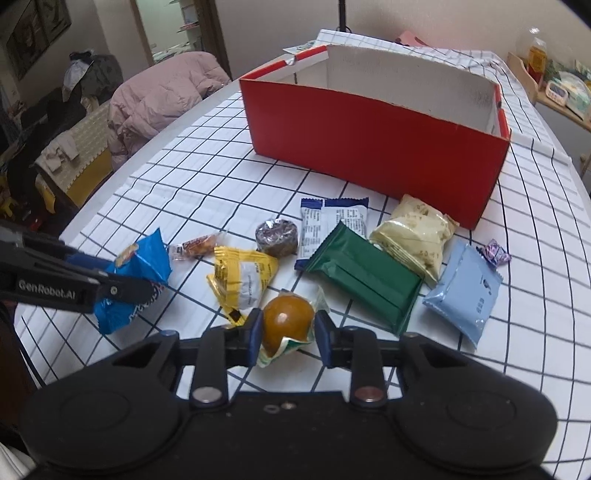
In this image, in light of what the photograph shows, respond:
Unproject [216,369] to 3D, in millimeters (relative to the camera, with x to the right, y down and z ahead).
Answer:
(-20, 32, 68)

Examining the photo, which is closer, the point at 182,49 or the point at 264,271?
the point at 264,271

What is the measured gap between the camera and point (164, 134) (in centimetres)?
44.5

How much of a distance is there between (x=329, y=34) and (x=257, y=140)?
726mm

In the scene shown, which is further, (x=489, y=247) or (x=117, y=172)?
(x=117, y=172)

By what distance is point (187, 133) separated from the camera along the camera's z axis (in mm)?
428

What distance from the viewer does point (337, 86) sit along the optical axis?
0.41 m

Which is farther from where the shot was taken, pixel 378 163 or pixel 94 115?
pixel 94 115

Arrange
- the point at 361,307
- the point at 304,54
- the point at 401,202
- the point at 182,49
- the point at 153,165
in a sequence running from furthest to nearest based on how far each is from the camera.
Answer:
the point at 182,49 → the point at 153,165 → the point at 304,54 → the point at 401,202 → the point at 361,307

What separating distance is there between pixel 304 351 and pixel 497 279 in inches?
7.28

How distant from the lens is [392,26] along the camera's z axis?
0.73 meters

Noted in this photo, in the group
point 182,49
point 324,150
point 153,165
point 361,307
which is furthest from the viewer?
point 182,49

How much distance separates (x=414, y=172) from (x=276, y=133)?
16.1 cm

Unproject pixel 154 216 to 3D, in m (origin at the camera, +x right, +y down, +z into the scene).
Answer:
(-0.161, -0.042, 0.303)

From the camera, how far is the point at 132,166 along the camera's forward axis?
0.39 meters

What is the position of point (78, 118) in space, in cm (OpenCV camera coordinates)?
(-139.9, -88.7, 127.5)

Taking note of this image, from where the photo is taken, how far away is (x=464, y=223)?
23.5 cm

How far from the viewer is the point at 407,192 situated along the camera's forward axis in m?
0.25

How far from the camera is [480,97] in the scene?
0.28m

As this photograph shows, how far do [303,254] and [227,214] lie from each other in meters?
0.10

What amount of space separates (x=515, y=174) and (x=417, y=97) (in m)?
0.19

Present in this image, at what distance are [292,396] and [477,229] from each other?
270mm

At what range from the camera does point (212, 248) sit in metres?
0.25
